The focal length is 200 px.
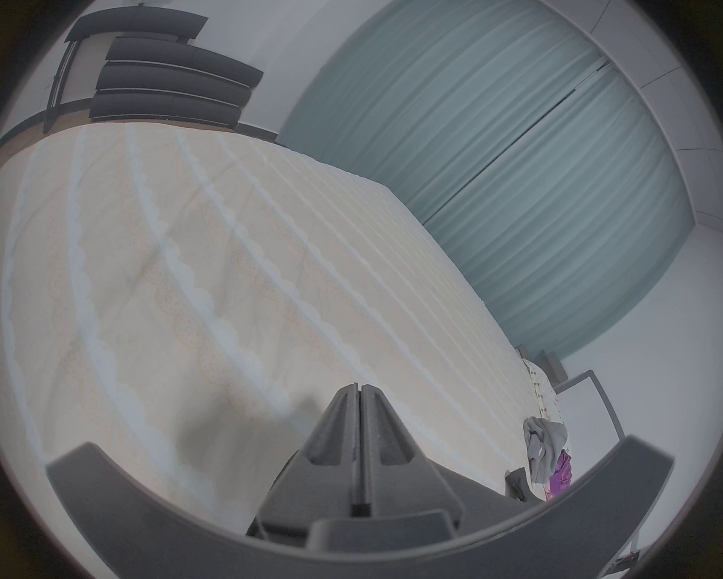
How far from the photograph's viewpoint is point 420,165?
1.195 meters

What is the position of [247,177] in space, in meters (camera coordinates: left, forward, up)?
(0.165, 0.237, 0.163)

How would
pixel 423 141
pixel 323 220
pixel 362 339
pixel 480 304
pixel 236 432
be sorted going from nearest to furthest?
1. pixel 236 432
2. pixel 362 339
3. pixel 323 220
4. pixel 480 304
5. pixel 423 141

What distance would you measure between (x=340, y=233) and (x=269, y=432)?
283mm

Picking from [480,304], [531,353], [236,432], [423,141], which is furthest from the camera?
[531,353]

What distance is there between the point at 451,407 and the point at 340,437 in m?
0.259

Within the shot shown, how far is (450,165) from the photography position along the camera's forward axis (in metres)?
1.117

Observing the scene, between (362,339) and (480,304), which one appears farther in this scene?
(480,304)

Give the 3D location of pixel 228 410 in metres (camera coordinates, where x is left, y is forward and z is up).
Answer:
(0.081, 0.093, -0.074)

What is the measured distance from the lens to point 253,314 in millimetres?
143

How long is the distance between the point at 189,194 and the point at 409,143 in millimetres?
1470

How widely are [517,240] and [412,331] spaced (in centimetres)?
136.5

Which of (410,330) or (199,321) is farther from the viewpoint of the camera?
(410,330)

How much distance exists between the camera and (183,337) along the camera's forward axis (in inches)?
3.80

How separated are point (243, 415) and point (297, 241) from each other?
194 mm

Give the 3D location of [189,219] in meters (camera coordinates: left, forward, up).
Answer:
(0.162, 0.141, 0.066)

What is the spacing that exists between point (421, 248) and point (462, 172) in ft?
2.960

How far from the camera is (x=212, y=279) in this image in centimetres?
13.3

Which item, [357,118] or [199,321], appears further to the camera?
[357,118]

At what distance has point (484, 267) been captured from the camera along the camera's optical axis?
4.176 ft

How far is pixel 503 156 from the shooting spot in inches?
37.38

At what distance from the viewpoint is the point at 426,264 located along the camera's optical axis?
57.7 cm

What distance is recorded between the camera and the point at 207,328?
0.112 metres
